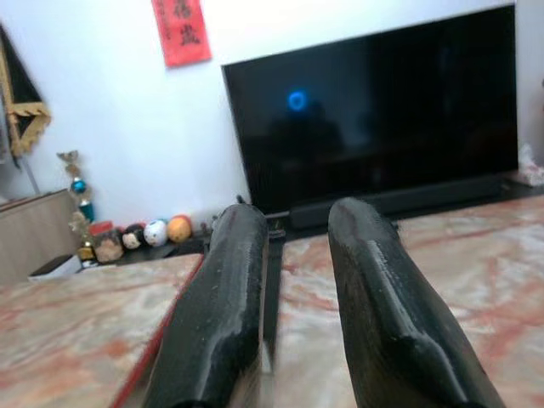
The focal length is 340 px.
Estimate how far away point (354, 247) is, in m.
0.074
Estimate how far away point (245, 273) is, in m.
0.066
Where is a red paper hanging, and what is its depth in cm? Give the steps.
Pixel: (182, 31)
Opposite edges: (159, 35), (205, 25)
Size in the image = sqrt((205 - 159)**2 + (35 - 25)**2) = 47 px
Actual size ~ 19.8 cm
Depth = focal length * actual size / size in the image = 340 * 19.8 / 47 = 143.2 cm
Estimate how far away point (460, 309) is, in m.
0.452
